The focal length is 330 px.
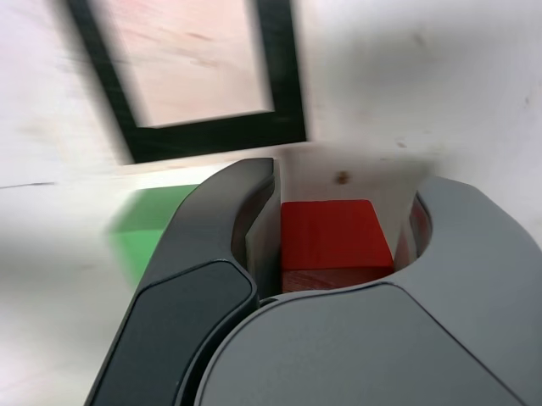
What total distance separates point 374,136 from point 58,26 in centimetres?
13.6

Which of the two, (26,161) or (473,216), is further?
(26,161)

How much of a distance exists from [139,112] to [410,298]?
13.2 centimetres

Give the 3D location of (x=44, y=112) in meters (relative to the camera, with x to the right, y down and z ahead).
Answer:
(-0.102, -0.041, 0.148)

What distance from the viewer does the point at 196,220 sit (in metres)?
0.089

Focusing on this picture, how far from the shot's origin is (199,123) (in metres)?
0.146

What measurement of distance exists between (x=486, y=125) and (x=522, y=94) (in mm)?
16

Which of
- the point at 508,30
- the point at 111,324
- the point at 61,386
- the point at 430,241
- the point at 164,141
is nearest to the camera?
the point at 430,241

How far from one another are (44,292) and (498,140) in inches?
10.85

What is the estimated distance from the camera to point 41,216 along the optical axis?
0.182 meters

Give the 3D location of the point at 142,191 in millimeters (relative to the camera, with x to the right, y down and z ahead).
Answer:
(-65, -6, 168)

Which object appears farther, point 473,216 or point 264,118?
point 264,118

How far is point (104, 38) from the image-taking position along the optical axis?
129 millimetres

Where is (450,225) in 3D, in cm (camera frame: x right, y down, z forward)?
(4.2, 0.5, 7.7)

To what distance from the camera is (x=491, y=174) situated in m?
0.152

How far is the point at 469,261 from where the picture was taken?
0.223 feet

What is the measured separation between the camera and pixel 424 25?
0.121m

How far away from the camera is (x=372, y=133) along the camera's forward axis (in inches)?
5.69

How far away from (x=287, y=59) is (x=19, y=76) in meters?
0.114

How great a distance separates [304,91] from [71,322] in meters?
0.227

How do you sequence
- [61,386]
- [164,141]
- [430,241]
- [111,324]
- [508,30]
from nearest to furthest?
1. [430,241]
2. [508,30]
3. [164,141]
4. [111,324]
5. [61,386]

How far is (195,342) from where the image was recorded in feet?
0.200

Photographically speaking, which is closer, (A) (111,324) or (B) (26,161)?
(B) (26,161)
